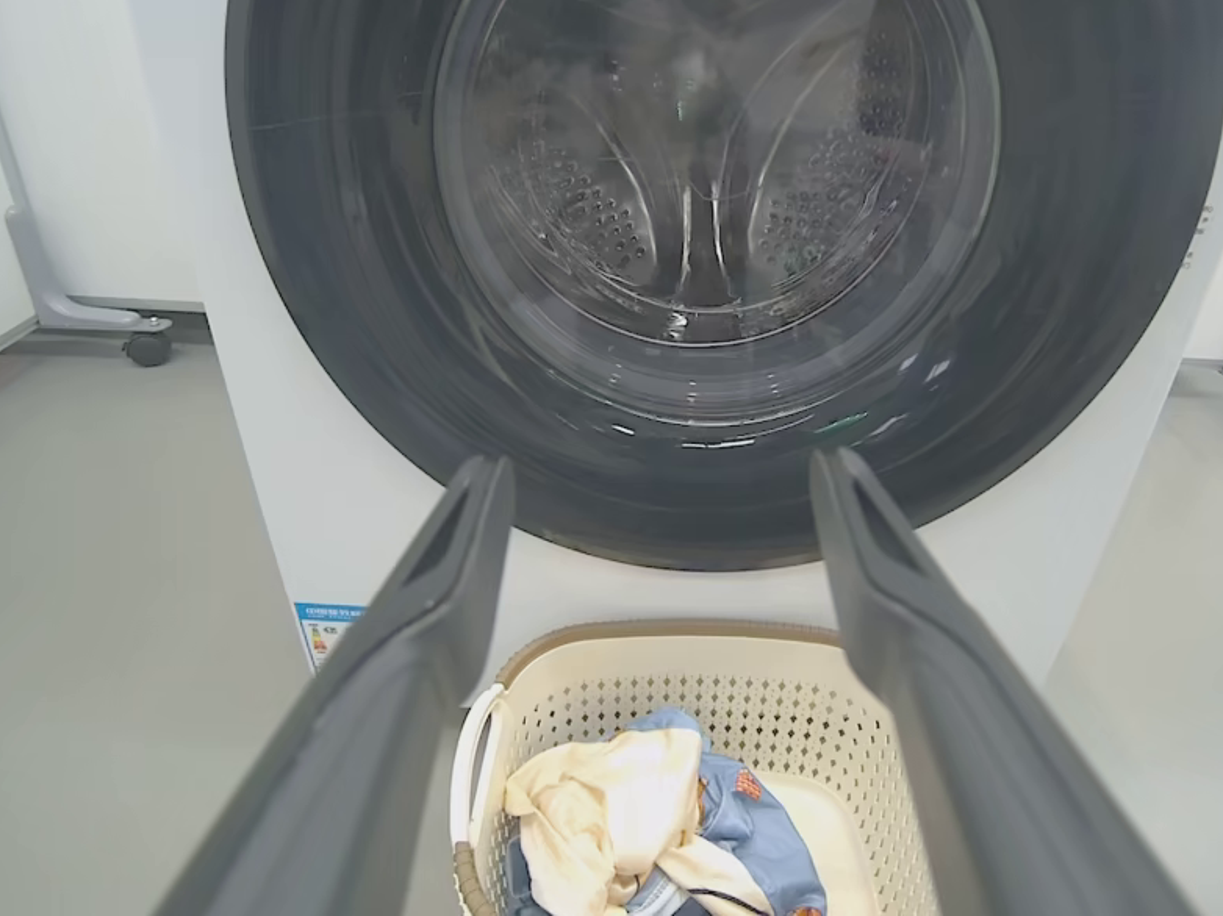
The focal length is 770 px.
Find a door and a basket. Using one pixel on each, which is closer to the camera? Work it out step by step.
Door: at (1100, 103), depth ≈ 35.6 cm
Basket: at (724, 713), depth ≈ 57.2 cm
Compare the depths: 35.6 < 57.2
Answer: door
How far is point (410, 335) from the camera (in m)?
0.43
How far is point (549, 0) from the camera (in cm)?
38.3
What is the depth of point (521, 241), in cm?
45.2
